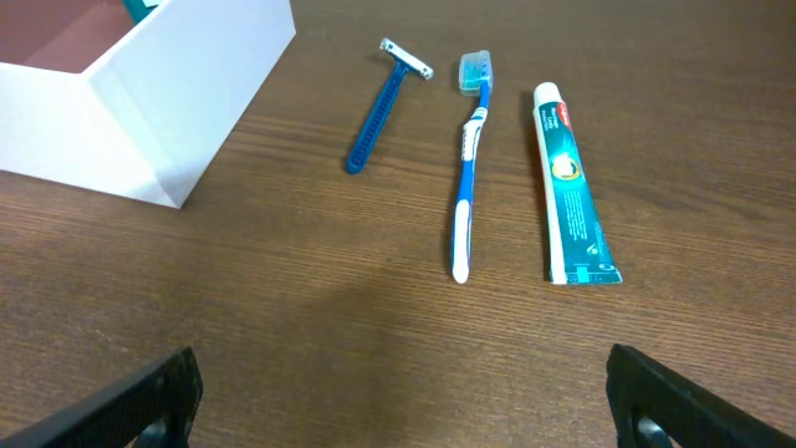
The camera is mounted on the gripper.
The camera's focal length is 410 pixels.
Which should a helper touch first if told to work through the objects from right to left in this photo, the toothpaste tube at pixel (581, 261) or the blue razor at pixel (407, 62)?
The toothpaste tube
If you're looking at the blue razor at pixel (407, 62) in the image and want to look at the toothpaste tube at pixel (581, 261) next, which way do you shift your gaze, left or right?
Right
